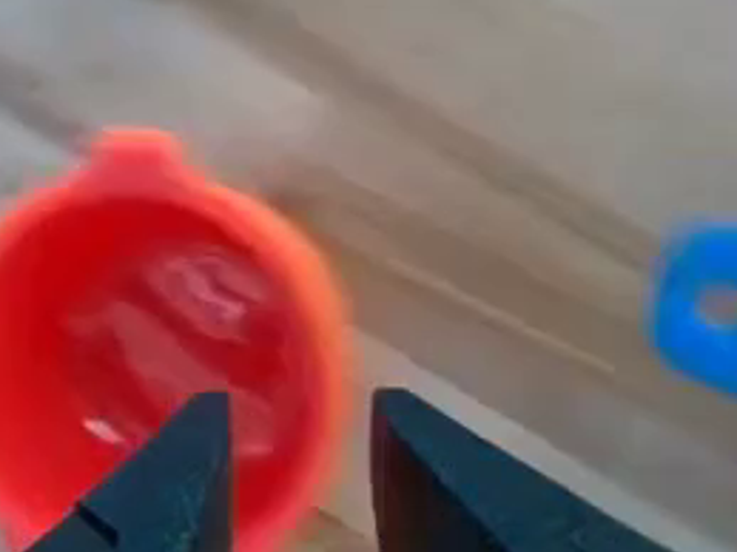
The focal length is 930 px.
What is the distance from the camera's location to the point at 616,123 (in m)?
0.218

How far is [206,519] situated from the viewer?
7.3 cm

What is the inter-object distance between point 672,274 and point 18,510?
0.138m

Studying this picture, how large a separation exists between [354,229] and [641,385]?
2.95 inches

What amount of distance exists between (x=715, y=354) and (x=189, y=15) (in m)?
0.140

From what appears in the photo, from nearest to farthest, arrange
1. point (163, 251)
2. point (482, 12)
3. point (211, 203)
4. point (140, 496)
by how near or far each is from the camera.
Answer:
point (140, 496) < point (211, 203) < point (163, 251) < point (482, 12)

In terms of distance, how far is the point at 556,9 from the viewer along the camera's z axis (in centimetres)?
21.7

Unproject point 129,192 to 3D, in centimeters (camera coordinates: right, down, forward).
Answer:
(-4.6, -1.6, 17.1)

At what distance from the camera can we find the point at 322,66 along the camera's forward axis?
0.222 metres

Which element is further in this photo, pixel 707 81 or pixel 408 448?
pixel 707 81

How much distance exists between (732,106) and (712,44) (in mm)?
14

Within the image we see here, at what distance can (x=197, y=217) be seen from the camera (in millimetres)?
180

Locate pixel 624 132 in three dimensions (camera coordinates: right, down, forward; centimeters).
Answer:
(5.6, -3.2, 21.8)

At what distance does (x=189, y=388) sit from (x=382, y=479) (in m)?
0.119

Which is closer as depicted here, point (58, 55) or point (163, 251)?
point (163, 251)

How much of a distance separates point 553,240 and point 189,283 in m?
0.085

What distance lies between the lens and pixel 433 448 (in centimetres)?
9.0

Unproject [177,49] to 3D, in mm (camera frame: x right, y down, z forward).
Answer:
(-48, -56, 225)

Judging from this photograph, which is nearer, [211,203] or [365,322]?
[211,203]

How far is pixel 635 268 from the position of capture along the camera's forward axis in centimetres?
22.1

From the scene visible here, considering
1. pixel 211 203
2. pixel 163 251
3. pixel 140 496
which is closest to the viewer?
pixel 140 496

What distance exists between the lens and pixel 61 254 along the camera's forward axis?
185mm

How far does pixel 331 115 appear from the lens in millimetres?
224
